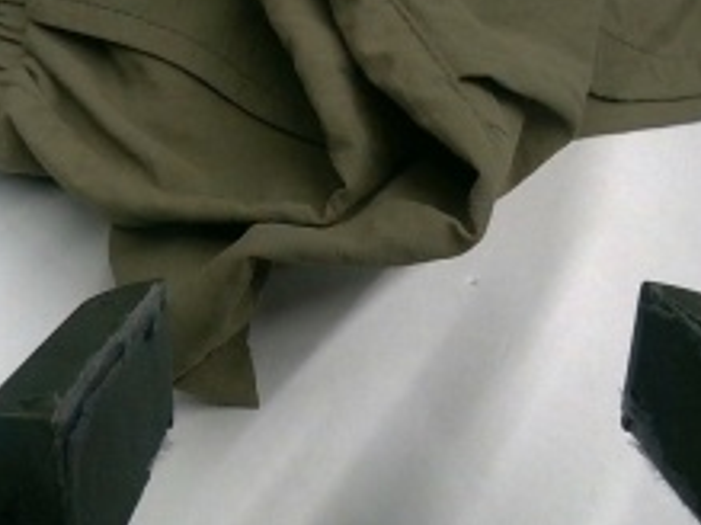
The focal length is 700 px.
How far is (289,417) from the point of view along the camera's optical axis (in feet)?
0.49

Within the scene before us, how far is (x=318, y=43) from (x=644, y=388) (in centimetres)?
9.5

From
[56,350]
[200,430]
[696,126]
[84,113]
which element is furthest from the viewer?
[696,126]

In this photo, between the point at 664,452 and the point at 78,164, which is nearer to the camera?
the point at 664,452

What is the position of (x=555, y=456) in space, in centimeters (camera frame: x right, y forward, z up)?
(4.6, 15.6, -4.4)

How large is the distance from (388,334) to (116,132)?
8.0 cm

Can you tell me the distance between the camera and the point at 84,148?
6.37 inches

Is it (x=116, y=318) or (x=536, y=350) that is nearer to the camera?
(x=116, y=318)

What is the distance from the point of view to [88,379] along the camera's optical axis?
6.6 cm

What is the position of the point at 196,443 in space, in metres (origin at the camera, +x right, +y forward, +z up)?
(-0.032, 0.144, -0.038)

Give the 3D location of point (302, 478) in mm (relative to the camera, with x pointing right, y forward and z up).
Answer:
(-10, 143, -45)

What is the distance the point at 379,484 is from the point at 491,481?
0.082 ft

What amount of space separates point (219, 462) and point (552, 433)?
75 mm

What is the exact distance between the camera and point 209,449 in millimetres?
144

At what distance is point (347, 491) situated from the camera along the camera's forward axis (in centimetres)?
14.3

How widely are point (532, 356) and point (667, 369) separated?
0.281 feet

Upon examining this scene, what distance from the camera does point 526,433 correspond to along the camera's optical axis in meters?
0.16

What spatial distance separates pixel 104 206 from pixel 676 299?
118 millimetres

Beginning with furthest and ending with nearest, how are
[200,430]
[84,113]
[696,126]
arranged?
1. [696,126]
2. [84,113]
3. [200,430]

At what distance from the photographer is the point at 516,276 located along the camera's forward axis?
0.18 metres

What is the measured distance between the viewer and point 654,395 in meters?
0.09

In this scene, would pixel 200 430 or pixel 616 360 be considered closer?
pixel 200 430

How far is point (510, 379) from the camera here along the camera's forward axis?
16.6 cm
